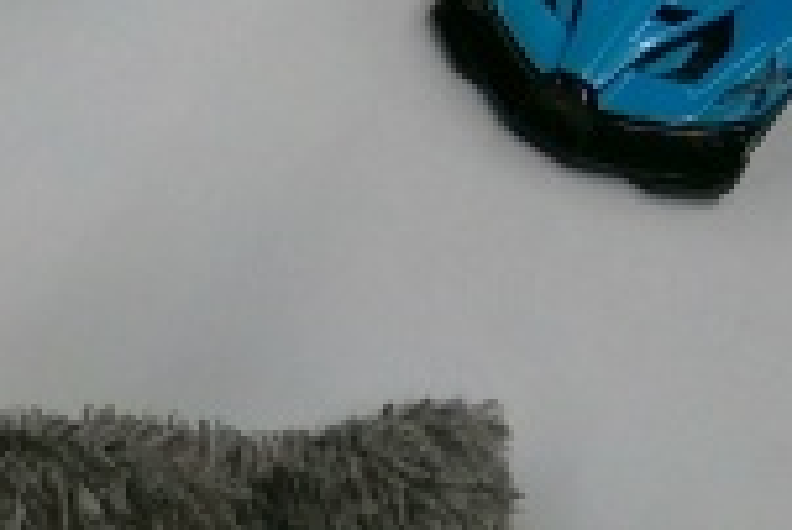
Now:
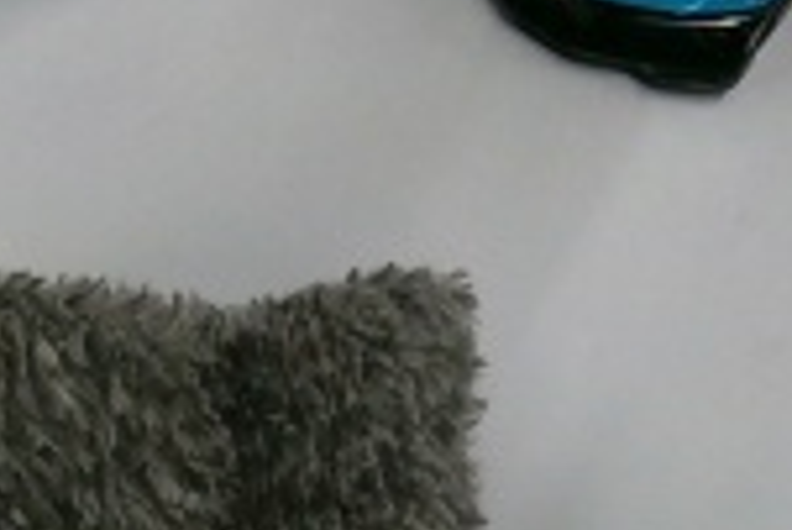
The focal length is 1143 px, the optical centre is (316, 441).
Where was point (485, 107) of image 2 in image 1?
[491, 216]
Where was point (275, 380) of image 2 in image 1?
[315, 519]
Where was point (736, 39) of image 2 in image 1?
[733, 147]
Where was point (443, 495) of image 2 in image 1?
out of view
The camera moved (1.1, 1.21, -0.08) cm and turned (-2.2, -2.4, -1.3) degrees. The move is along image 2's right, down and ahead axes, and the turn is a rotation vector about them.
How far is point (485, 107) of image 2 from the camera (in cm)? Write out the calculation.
Match in image 1: (491, 216)
Lens distortion: small
With the camera's turn undone = (491, 216) rotated by (2.2, 2.4, 1.3) degrees = (548, 173)
Parallax in y = 173 - 107 = 66 px
Pixels from centre = 173 - 441 = -268 px
Depth = (focal length × move down - pixels from centre × move ahead) / parallax = (1143 × 1.21 - (-268) × (-0.08)) / 66 = (1383.03 - 21.44) / 66 = 1361.59 / 66 = 20.6 cm
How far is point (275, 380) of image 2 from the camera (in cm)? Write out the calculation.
Match in image 1: (315, 519)
Lens distortion: small
With the camera's turn undone = (315, 519) rotated by (2.2, 2.4, 1.3) degrees = (362, 476)
Parallax in y = 476 - 380 = 96 px
Pixels from centre = 476 - 441 = 35 px
Depth = (focal length × move down - pixels from centre × move ahead) / parallax = (1143 × 1.21 - 35 × (-0.08)) / 96 = (1383.03 - (-2.8)) / 96 = 1385.83 / 96 = 14.4 cm
